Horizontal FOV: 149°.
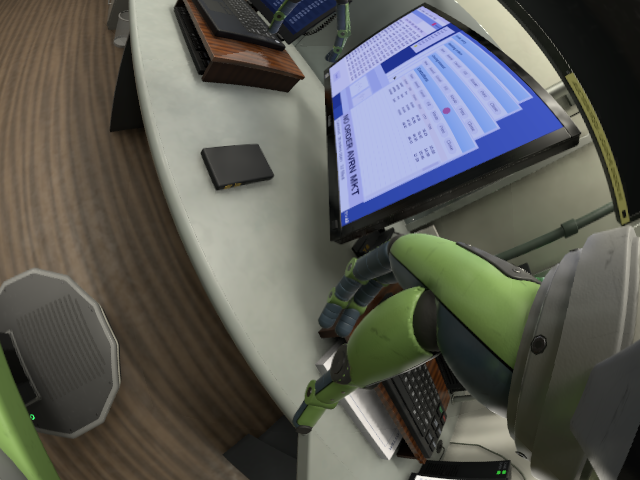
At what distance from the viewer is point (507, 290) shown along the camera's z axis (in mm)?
51

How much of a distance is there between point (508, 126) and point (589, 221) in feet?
1.463

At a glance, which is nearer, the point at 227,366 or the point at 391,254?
the point at 391,254

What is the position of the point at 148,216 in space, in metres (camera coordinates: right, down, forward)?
(-0.917, -0.126, 1.094)

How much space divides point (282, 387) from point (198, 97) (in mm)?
548

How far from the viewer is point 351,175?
0.360 metres

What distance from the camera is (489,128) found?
0.215 meters

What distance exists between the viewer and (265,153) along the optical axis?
18.71 inches

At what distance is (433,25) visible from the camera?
1.065 ft

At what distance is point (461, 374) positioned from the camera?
52 millimetres

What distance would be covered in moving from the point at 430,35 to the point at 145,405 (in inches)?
62.28

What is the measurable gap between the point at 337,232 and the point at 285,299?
13.9cm

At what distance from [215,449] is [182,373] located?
44.7 centimetres

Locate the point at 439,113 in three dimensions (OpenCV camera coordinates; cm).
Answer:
(16.0, -16.9, 27.3)

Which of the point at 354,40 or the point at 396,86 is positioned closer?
the point at 396,86

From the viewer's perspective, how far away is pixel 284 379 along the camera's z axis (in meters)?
0.326

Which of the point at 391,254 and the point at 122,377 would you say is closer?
the point at 391,254

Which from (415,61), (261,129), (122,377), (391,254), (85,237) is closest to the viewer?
(391,254)

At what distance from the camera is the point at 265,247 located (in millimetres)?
396

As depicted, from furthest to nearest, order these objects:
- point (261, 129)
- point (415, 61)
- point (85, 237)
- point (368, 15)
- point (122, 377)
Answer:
point (85, 237), point (122, 377), point (368, 15), point (261, 129), point (415, 61)

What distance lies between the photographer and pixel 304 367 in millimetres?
358

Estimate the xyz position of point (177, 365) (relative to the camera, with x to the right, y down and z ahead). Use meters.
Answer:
(-0.683, 0.601, 0.938)

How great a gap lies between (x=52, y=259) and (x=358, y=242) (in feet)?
4.378
